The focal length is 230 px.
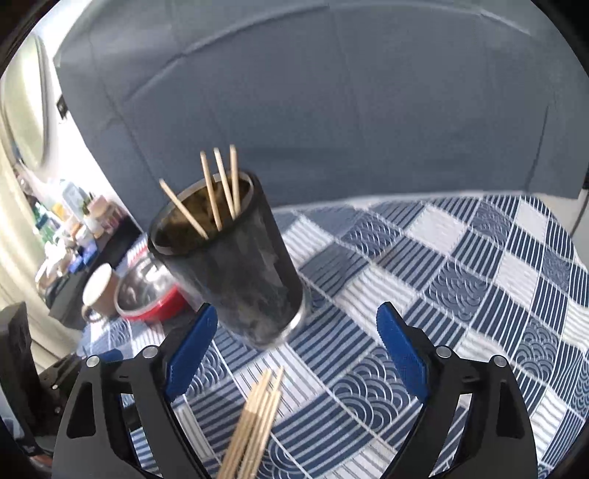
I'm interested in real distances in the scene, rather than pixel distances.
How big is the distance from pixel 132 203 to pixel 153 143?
8.57 inches

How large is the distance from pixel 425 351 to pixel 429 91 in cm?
30.8

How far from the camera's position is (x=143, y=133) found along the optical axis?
1.034ft

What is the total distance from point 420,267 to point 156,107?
0.471m

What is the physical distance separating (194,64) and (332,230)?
0.332 meters

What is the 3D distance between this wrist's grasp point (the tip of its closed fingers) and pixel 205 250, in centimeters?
6.8

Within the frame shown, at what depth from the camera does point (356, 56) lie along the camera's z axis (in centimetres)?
19.8

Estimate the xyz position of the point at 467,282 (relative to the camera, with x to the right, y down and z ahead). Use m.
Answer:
(0.216, 0.046, 0.217)

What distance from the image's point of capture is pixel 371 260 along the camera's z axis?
28.6 centimetres

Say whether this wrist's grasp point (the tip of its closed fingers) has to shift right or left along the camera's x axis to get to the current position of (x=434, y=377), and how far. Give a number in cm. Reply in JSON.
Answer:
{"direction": "right", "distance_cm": 4.8}

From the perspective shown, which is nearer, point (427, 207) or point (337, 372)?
point (337, 372)

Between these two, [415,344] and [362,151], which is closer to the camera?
[415,344]

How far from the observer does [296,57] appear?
21.2 centimetres

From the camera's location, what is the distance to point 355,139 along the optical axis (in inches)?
11.36

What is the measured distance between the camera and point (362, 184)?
13.60 inches

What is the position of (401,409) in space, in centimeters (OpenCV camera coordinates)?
(10.1, 15.4, 15.4)

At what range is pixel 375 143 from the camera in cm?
28.6

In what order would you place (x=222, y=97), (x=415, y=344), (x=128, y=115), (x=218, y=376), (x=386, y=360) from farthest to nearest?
(x=128, y=115) > (x=222, y=97) > (x=218, y=376) > (x=386, y=360) > (x=415, y=344)

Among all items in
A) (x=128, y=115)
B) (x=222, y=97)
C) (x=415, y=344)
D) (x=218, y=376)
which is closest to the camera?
(x=415, y=344)

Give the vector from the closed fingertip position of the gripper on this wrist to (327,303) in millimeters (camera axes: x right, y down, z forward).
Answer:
(40, 32, 132)

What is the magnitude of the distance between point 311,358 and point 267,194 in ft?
0.913

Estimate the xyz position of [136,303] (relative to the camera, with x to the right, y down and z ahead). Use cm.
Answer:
(-26.4, 9.7, 30.6)

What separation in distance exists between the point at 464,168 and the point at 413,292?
0.229 meters

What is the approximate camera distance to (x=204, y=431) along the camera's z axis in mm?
176

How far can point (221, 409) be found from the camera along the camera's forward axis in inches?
7.68

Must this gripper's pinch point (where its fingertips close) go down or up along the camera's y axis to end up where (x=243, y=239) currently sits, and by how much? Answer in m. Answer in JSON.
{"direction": "up", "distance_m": 0.041}

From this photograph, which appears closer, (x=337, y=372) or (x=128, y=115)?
(x=337, y=372)
